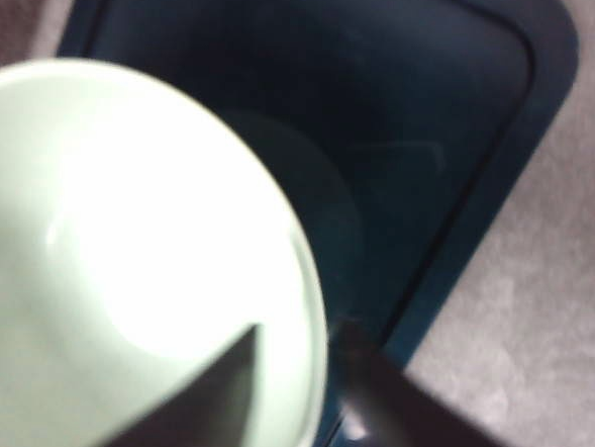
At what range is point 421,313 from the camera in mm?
151

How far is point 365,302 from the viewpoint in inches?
6.14

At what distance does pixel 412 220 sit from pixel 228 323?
0.226 ft

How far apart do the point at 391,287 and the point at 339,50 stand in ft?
0.261

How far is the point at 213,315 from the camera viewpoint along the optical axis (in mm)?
152

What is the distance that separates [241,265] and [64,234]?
62 mm

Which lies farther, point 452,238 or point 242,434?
point 452,238

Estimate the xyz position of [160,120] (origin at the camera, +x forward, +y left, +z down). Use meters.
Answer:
(0.112, 0.033, -0.025)

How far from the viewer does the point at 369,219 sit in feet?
0.500

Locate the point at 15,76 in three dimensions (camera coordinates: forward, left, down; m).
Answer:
(0.107, 0.065, -0.034)

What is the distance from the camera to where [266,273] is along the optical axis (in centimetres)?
12.7

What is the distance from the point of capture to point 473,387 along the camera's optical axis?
156 mm

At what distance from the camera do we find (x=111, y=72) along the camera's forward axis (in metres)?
0.103

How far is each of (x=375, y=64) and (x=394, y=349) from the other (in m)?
0.093

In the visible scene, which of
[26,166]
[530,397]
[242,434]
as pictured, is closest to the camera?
[242,434]

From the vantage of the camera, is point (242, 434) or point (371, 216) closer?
point (242, 434)

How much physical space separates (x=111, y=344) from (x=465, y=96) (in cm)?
14.2

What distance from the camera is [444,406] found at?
3.19 inches

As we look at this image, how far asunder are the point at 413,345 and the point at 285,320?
0.058 meters

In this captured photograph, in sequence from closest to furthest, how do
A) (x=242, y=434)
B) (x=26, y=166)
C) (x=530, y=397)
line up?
(x=242, y=434), (x=26, y=166), (x=530, y=397)

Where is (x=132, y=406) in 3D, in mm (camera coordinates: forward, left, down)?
(153, 55, 61)

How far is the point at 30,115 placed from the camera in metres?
0.117
